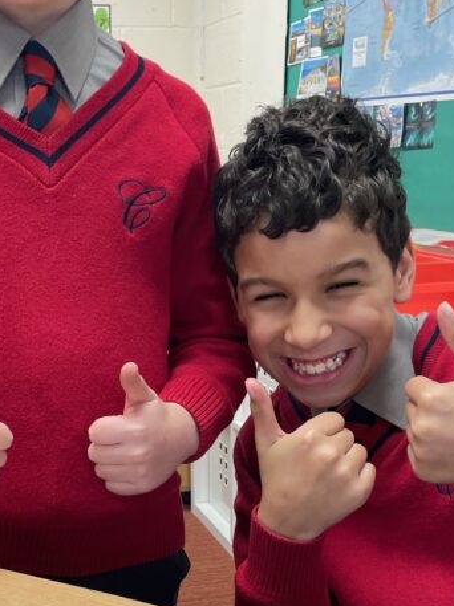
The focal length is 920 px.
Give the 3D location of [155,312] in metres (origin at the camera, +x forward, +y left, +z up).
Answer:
(1.04, 0.08, -0.01)

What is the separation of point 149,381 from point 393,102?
166 centimetres

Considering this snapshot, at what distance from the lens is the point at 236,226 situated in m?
1.03

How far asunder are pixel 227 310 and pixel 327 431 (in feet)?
0.86

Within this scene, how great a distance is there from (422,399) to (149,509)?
0.34 m

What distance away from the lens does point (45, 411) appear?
954mm

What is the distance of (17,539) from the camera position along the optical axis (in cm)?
99

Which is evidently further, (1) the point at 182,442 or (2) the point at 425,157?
(2) the point at 425,157

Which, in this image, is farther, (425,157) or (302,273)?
(425,157)

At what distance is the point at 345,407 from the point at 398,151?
4.97 feet

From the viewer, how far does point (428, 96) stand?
7.63 ft

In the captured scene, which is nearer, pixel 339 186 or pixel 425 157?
pixel 339 186

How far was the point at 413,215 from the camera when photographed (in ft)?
7.98

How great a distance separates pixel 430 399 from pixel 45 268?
42cm

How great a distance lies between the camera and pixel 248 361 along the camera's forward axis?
113 centimetres

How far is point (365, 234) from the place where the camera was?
1.03m

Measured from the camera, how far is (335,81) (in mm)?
2776

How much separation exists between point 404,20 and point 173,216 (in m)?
1.54

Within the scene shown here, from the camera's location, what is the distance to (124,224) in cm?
102

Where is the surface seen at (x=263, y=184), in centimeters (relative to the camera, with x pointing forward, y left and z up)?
(101, -4, 12)

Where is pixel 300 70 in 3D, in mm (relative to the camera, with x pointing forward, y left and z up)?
(3007, -222, 705)
